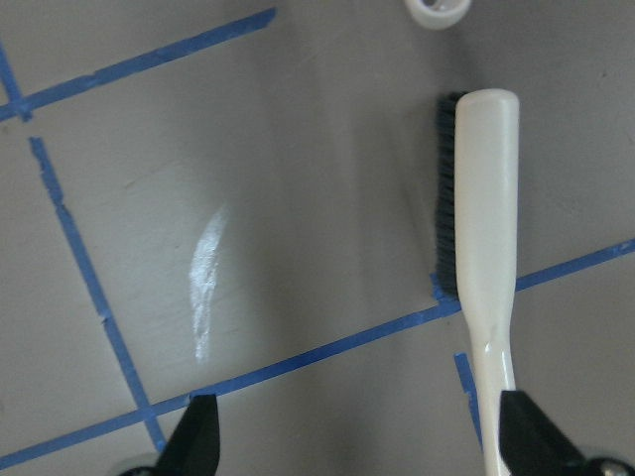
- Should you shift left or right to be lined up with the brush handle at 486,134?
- Right
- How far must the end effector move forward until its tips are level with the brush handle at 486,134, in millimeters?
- 121 mm
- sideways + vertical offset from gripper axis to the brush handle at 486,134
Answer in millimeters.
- Right: 83 mm and up: 106 mm
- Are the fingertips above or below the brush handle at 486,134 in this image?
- Below
